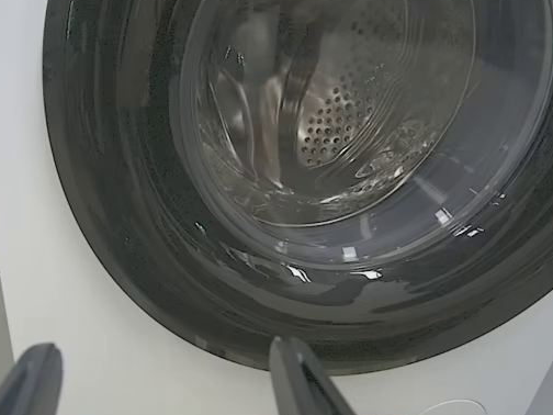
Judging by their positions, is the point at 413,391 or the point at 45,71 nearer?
the point at 45,71

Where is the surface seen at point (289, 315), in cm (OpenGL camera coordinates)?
(1.1, -9.6, -48.2)

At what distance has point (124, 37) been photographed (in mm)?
368

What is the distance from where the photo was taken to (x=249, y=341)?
18.83 inches

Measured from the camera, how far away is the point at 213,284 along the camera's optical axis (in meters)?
0.454

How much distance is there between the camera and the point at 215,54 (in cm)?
43.4

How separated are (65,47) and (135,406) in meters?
0.348

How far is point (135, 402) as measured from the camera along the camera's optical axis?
0.515m

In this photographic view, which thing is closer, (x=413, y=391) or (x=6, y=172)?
(x=6, y=172)

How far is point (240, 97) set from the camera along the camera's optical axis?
0.468m

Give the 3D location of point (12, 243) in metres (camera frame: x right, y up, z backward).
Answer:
(-0.213, -0.028, -0.414)

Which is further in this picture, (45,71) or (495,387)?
(495,387)

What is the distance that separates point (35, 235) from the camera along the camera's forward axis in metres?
0.417

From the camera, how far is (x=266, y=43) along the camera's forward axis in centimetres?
45.3

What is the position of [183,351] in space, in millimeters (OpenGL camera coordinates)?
(-88, -138, -505)

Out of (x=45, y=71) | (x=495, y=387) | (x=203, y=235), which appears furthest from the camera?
(x=495, y=387)

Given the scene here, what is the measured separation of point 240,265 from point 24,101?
21.8 cm

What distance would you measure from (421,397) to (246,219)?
12.12 inches

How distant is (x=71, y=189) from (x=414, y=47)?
30.0cm

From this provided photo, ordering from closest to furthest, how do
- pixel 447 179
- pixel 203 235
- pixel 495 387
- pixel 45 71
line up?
pixel 45 71
pixel 203 235
pixel 447 179
pixel 495 387

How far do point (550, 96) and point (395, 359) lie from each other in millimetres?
255

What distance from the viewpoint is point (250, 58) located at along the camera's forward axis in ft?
1.491

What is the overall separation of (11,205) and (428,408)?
1.645 feet
